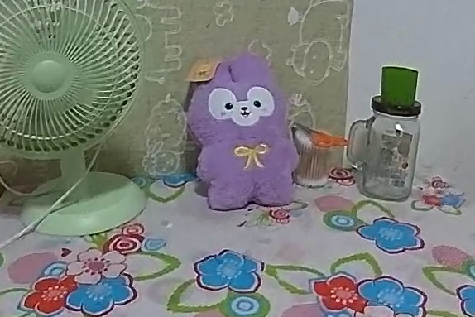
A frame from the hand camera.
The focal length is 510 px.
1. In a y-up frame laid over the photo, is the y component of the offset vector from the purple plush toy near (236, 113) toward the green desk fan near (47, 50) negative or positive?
positive
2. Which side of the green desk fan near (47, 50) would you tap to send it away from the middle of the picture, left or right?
right
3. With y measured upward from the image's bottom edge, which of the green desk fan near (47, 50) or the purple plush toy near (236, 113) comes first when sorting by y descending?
the green desk fan
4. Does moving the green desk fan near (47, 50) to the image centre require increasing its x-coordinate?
yes
